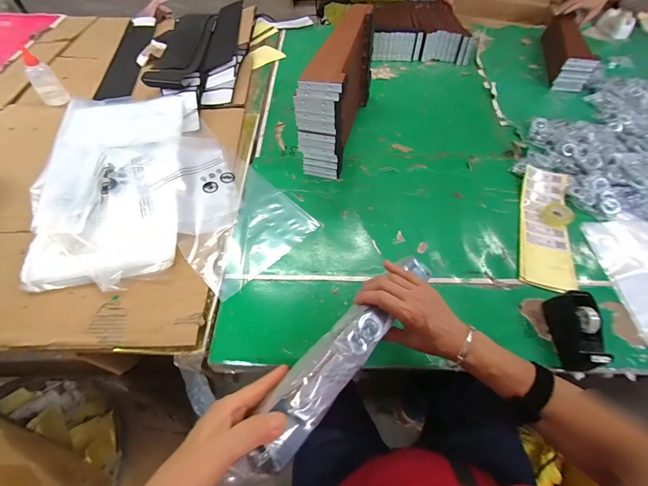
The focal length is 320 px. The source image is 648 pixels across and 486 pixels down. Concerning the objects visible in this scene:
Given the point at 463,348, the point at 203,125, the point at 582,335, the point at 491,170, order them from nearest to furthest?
the point at 463,348 → the point at 582,335 → the point at 491,170 → the point at 203,125

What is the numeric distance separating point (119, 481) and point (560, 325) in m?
0.800

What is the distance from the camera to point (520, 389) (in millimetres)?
373

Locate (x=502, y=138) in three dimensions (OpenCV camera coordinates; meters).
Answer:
(0.421, -0.245, 0.743)

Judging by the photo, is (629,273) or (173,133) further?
(173,133)

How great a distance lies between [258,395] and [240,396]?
0.020 metres

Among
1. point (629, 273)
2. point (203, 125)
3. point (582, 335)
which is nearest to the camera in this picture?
point (582, 335)

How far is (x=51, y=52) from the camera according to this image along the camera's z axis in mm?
927

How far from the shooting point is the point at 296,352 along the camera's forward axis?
1.685 ft

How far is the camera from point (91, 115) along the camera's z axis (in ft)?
2.379

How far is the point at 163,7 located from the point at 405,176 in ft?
3.411

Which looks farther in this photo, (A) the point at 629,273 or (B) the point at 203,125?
(B) the point at 203,125

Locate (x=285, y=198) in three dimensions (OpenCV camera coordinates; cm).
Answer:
(-8.5, -9.8, 68.6)

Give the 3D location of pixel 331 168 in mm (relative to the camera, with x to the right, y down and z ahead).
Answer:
(17, -163, 691)

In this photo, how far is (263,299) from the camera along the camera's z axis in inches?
22.14

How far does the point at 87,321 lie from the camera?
0.528m

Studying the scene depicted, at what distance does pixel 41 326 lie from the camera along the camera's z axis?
52.0 centimetres

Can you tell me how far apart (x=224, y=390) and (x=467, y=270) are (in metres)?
0.834

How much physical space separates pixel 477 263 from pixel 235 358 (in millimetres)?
467

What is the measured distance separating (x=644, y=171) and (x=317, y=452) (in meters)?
0.827

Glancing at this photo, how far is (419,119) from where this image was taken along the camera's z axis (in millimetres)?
824

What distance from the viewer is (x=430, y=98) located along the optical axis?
33.53 inches

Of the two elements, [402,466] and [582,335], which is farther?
[582,335]
